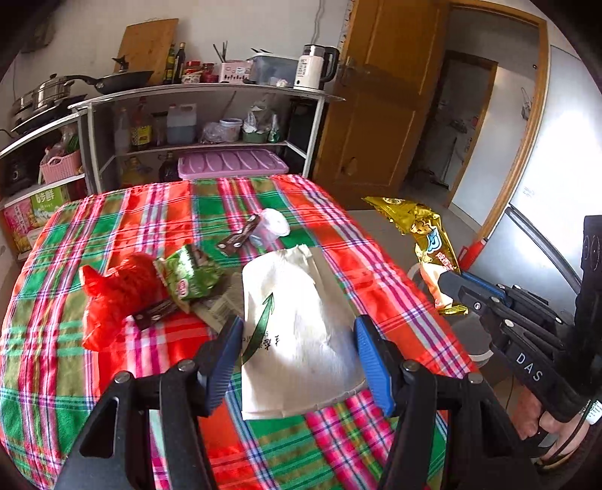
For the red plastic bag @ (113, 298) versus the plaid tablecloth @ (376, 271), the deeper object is the plaid tablecloth.
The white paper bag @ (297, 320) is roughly 5.5 cm across.
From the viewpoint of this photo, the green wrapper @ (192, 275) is 19.4 cm away.
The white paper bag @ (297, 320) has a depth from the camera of 10.3 cm.
